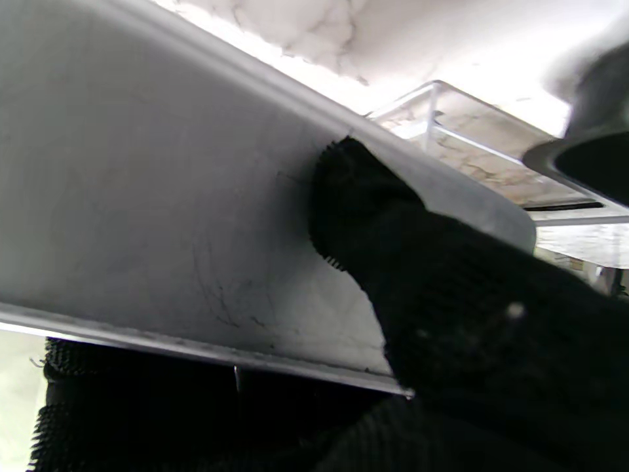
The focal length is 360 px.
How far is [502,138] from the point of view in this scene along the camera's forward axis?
35.5 cm

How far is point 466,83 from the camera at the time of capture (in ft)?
0.90

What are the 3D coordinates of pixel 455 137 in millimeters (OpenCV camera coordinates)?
(135, -95, 371)

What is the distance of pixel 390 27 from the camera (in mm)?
225

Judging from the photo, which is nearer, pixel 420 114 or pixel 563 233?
pixel 420 114

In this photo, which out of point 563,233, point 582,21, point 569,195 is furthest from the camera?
point 563,233

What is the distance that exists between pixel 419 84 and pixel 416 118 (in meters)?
0.03

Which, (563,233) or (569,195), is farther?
(563,233)

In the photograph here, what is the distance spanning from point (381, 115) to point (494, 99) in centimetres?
8.8

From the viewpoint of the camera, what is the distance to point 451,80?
27.4cm

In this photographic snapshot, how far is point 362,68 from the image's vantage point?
0.27 metres

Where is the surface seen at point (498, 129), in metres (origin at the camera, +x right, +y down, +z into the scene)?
(0.159, -0.093, 0.339)

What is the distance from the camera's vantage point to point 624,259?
88.3 centimetres

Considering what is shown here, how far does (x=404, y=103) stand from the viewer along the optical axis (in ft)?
1.02

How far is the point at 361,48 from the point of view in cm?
24.8

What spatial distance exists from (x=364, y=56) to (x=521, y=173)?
10.98 inches

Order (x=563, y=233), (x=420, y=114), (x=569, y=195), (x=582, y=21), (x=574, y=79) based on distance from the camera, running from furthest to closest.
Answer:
(x=563, y=233) → (x=569, y=195) → (x=420, y=114) → (x=574, y=79) → (x=582, y=21)

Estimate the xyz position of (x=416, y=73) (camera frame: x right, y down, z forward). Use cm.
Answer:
(7.2, -11.6, 26.9)

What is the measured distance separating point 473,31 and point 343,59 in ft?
0.27

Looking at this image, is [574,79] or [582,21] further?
[574,79]

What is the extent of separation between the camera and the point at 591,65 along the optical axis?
24.0 centimetres

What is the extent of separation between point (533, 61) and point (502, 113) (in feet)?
0.23

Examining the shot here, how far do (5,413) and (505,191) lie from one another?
819mm
